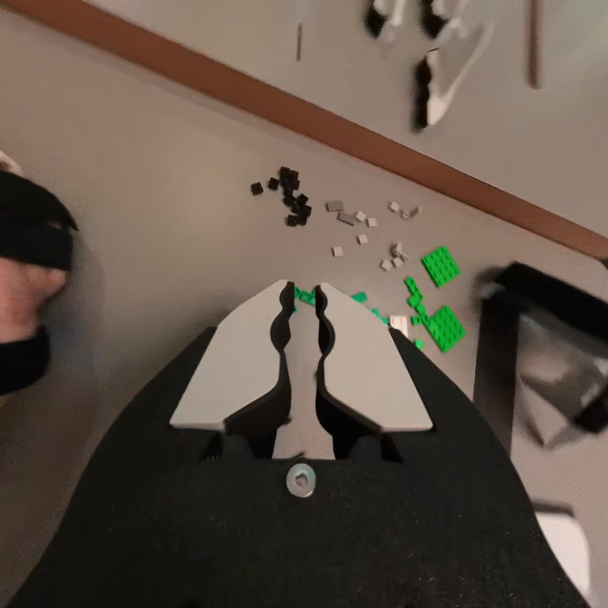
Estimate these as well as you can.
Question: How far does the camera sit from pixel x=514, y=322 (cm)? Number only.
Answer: 26.4

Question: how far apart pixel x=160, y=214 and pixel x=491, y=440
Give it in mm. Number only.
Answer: 227

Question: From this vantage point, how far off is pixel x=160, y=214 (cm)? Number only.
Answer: 19.4

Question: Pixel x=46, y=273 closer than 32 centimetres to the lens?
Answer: Yes.

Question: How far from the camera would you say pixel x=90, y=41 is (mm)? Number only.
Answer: 201

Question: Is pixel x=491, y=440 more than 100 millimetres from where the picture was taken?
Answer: No.

